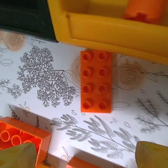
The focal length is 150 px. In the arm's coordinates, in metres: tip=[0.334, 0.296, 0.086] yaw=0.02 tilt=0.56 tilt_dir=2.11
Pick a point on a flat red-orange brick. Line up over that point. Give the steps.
Flat red-orange brick: at (97, 80)
Where the gripper would land: (104, 127)
Offset right in the image ≈ -0.004 m
Offset up in the image ≈ 0.049 m
Image right, in the arm's axes = (cos(yaw), sin(yaw)) = (cos(0.02), sin(0.02)) = (1.000, 0.020)
Image up, in the arm's axes = (-sin(yaw), cos(yaw)) = (-0.020, 1.000)
Move = offset right * image right + offset up * image up = -0.004 * (1.000, 0.020) + 0.049 * (-0.020, 1.000) = (-0.005, 0.049) m
Goal = tip + move = (0.334, 0.296) + (-0.005, 0.049) = (0.329, 0.345) m
Length of the move = sqrt((-0.005)^2 + 0.049^2) = 0.049 m
Already lined up (within 0.02 m)? 0.049 >= 0.02, so no
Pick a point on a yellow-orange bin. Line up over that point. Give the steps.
Yellow-orange bin: at (125, 37)
Where the gripper would land: (104, 127)
Offset right in the image ≈ 0.025 m
Offset up in the image ≈ 0.077 m
Image right, in the arm's axes = (cos(yaw), sin(yaw)) = (cos(0.02), sin(0.02)) = (1.000, 0.020)
Image up, in the arm's axes = (-sin(yaw), cos(yaw)) = (-0.020, 1.000)
Move = offset right * image right + offset up * image up = 0.025 * (1.000, 0.020) + 0.077 * (-0.020, 1.000) = (0.023, 0.077) m
Goal = tip + move = (0.334, 0.296) + (0.023, 0.077) = (0.357, 0.373) m
Length of the move = sqrt(0.023^2 + 0.077^2) = 0.080 m
Already lined up (within 0.02 m)? 0.080 >= 0.02, so no
